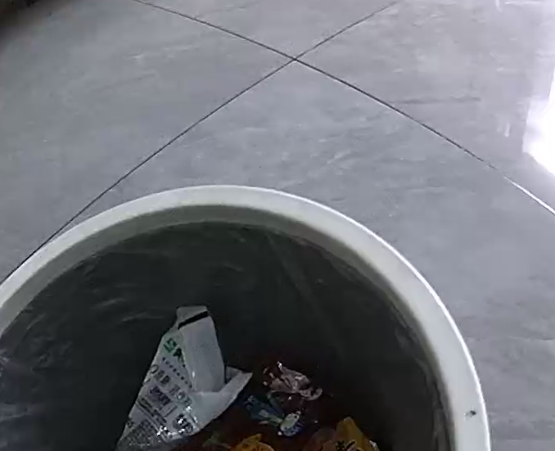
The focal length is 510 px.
Query: Tell me how far into the scene the surface at <40, 238> sits, measured from the camera. Measure in cm. Answer in JSON.
Result: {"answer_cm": 61.6}
Query: Estimate the distance from the camera to the surface at <551, 204>. Measure in cm. Answer in JSON.
Result: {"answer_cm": 49.6}
Query: What depth would a depth sensor at the camera report for the bin located at <467, 444>? Measure in cm. Answer in JSON.
Result: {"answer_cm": 13.7}
